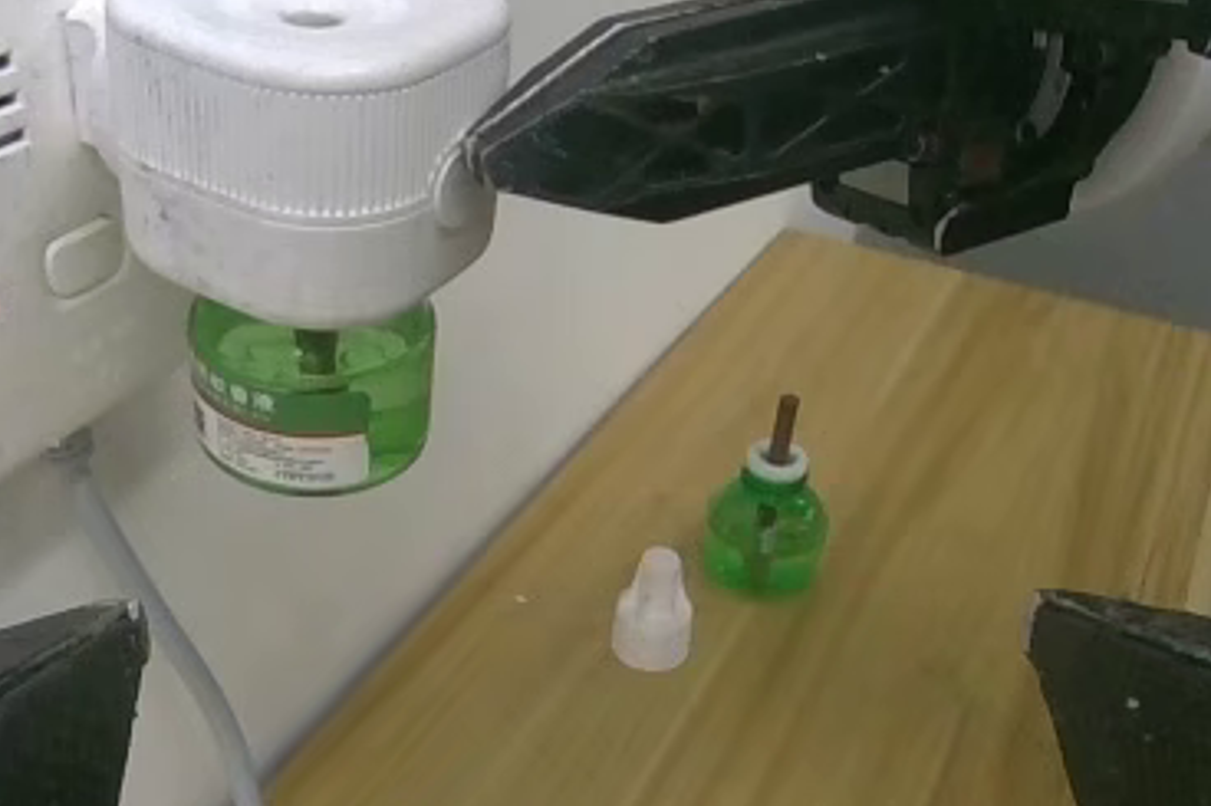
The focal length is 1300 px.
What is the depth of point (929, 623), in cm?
45.3
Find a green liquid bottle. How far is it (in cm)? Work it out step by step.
Location: (314, 393)
Edges: (194, 397), (428, 400)
Apparent span = sqrt((428 - 194)**2 + (400 - 397)**2) = 234 px
Actual span ~ 3.9 cm
Depth = focal length * actual span / apparent span = 1300 * 3.9 / 234 = 21.7 cm
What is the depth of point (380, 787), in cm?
39.4
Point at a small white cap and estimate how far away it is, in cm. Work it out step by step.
Location: (653, 610)
Edges: (651, 547), (651, 672)
Apparent span = 672 - 547 = 125 px
Actual span ~ 4.3 cm
Depth = focal length * actual span / apparent span = 1300 * 4.3 / 125 = 44.7 cm
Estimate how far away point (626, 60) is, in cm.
18.3
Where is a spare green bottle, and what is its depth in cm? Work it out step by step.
Location: (768, 528)
Edges: (712, 496), (821, 496)
Apparent span = 821 - 712 = 109 px
Actual span ~ 3.7 cm
Depth = focal length * actual span / apparent span = 1300 * 3.7 / 109 = 44.1 cm
